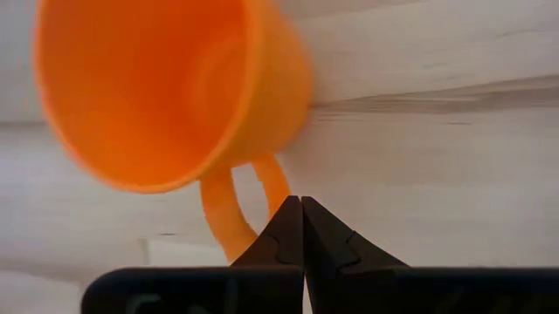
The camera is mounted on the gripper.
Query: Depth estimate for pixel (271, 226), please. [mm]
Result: 79mm
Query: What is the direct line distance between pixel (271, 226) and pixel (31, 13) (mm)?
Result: 276mm
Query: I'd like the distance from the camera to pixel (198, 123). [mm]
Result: 180mm
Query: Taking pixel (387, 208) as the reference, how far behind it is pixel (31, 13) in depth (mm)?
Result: 69mm
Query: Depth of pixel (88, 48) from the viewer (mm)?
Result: 136mm
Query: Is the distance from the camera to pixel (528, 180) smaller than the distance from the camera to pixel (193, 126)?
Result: yes
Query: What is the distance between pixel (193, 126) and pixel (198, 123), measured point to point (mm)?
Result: 5mm
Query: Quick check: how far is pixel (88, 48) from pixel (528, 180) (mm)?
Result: 220mm
